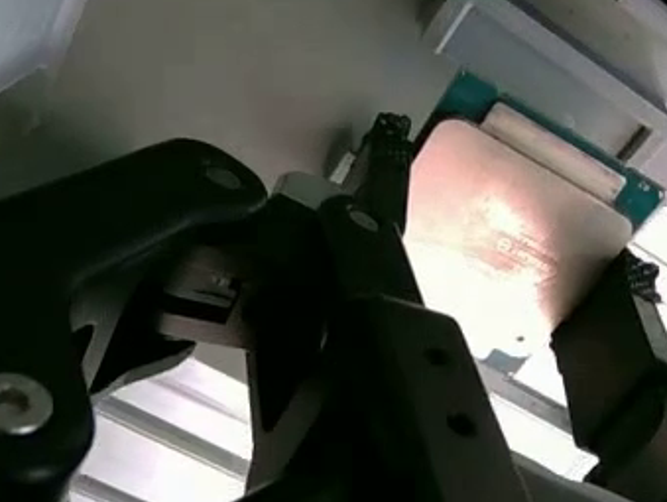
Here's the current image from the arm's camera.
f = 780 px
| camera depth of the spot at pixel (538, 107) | 17 cm. |
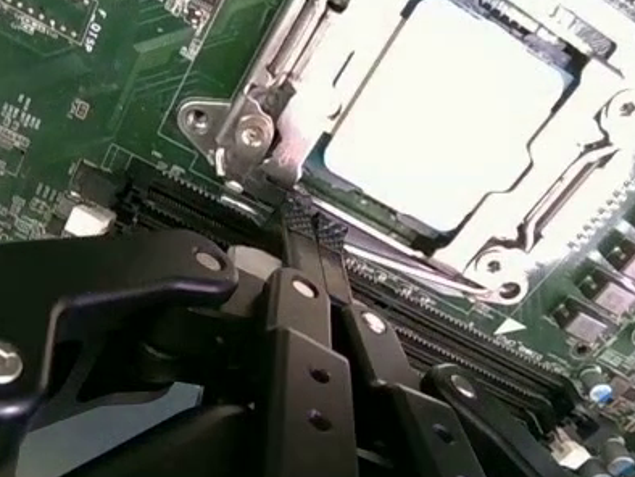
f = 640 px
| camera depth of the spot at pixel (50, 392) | 9 cm. |
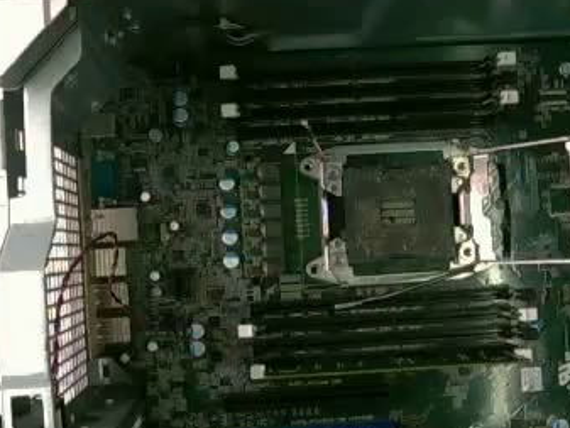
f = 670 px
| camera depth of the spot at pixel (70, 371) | 29 cm. |
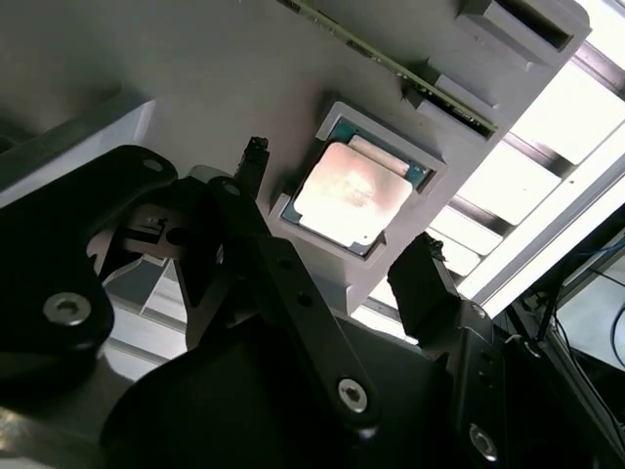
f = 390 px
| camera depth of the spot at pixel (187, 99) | 17 cm. |
